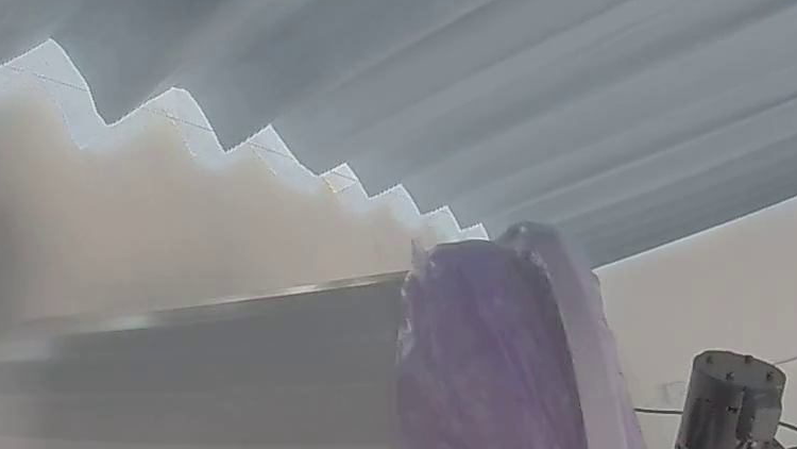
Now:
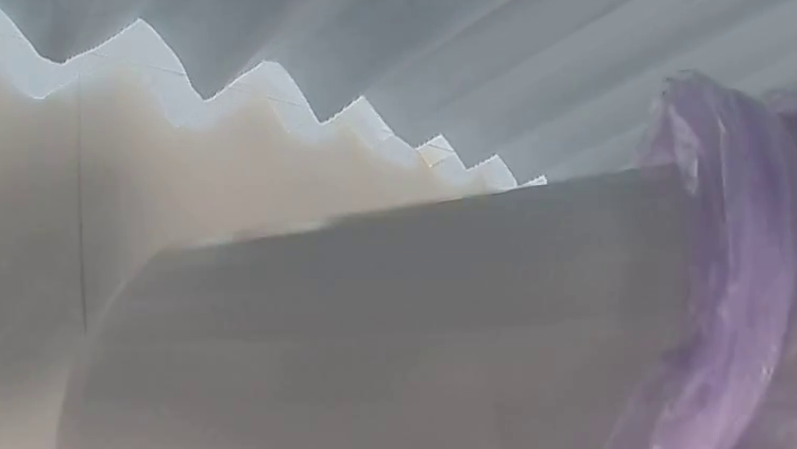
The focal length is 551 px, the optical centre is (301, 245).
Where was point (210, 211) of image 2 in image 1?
[107, 231]
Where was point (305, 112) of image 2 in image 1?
[210, 138]
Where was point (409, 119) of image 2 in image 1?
[315, 148]
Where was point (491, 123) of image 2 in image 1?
[394, 155]
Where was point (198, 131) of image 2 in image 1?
[101, 153]
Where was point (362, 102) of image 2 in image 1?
[269, 131]
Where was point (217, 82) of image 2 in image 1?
[122, 106]
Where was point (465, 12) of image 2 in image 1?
[367, 51]
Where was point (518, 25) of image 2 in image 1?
[420, 66]
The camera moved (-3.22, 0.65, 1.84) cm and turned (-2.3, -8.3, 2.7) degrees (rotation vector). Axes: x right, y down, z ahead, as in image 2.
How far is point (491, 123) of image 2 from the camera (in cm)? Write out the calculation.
Same point in image 1: (394, 155)
Lens distortion: too large to triangulate
Depth ≈ 93.5 cm
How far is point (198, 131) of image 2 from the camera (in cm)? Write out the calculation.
Same point in image 1: (101, 153)
Lens distortion: too large to triangulate
Depth ≈ 70.4 cm
